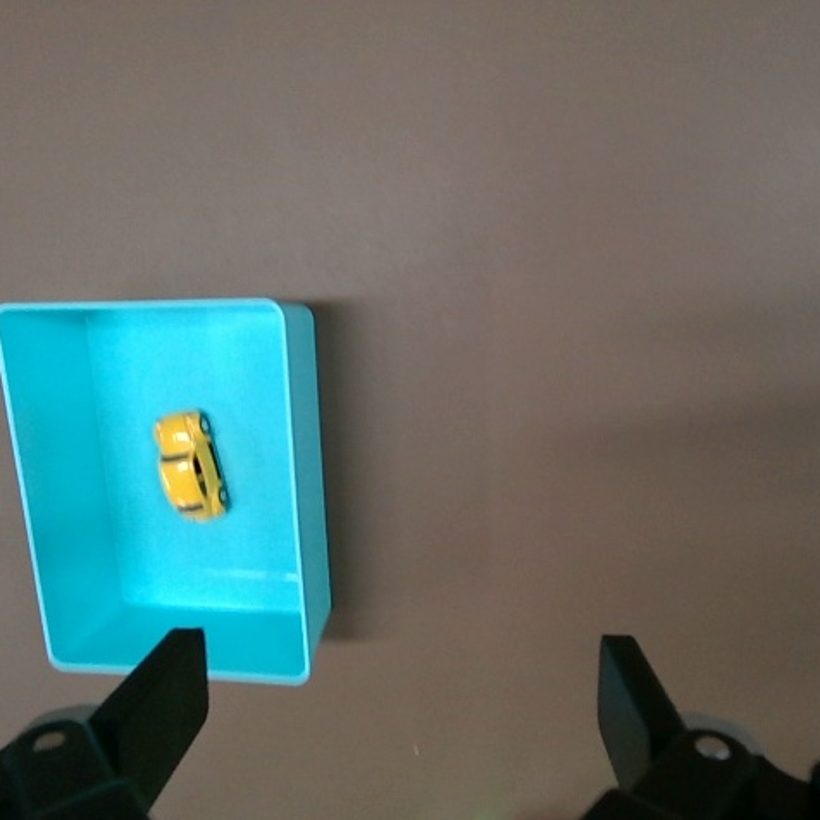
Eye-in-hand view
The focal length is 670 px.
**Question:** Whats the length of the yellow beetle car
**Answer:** 10.2 centimeters

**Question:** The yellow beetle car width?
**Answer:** 4.9 centimeters

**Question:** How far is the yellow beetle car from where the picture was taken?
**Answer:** 60.1 centimeters

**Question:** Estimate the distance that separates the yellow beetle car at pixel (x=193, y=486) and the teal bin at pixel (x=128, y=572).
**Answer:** 14.8 centimeters

